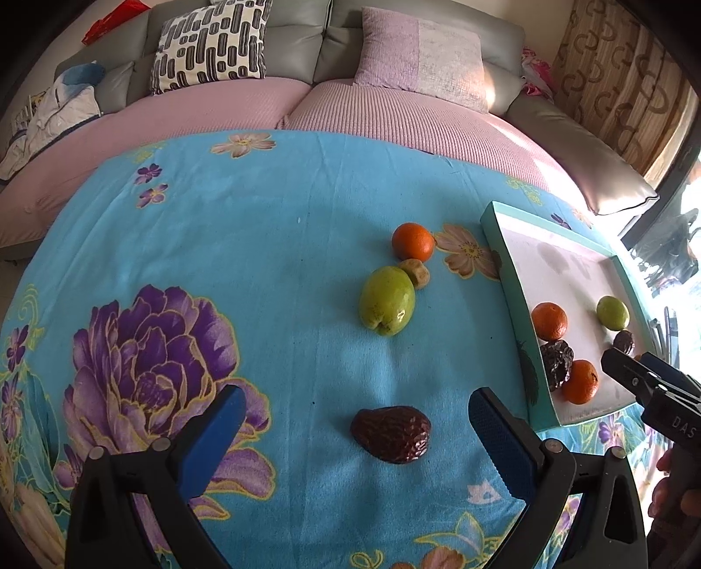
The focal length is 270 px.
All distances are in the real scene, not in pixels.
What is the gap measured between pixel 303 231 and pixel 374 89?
1.900 feet

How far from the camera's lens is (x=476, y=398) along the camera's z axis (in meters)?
0.103

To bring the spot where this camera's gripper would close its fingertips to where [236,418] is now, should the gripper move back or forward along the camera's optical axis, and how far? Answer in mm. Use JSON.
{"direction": "back", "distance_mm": 33}

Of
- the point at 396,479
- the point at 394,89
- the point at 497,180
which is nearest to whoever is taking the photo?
the point at 396,479

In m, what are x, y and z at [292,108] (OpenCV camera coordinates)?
(-0.147, -0.465, 0.486)

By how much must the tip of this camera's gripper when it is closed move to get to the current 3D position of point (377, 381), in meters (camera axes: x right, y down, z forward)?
(0.014, 0.011, 0.034)

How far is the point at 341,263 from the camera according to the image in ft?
0.685

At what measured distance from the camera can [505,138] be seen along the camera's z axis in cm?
45.7

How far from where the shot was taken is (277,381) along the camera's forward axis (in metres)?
0.153

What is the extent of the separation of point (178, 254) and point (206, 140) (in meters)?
0.224

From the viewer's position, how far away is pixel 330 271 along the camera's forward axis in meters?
0.204

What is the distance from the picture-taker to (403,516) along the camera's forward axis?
4.76 inches

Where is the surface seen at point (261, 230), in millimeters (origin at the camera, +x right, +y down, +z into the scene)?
(-81, -68, 215)

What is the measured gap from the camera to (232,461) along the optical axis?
0.124 m

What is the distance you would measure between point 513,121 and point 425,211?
851mm

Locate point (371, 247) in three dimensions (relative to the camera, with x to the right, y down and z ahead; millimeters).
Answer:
(14, -52, 223)

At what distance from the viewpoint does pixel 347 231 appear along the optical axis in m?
0.229

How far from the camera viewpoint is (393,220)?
247mm

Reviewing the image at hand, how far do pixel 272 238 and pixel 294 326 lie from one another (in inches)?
3.34

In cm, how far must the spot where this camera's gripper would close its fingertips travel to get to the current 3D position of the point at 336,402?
3.3

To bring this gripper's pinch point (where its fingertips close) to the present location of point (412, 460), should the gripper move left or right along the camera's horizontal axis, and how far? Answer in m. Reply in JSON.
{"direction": "right", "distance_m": 0.031}

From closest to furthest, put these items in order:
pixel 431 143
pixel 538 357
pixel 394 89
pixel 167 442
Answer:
pixel 167 442, pixel 538 357, pixel 431 143, pixel 394 89

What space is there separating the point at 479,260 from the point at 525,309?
7.8cm

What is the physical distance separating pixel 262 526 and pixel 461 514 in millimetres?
120

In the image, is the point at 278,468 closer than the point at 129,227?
Yes

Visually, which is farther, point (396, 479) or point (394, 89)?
point (394, 89)

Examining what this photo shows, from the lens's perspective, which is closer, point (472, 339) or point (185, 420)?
point (185, 420)
